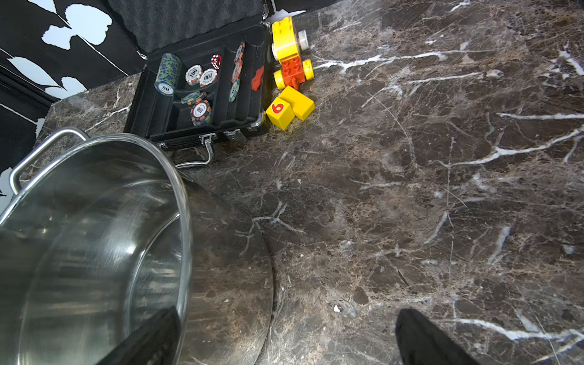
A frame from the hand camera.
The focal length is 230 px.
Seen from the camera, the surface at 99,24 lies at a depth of 0.475 metres.
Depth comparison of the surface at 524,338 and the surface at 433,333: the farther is the surface at 524,338.
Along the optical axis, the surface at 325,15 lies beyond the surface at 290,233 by 0.119 metres.
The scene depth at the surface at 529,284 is 0.215 metres.
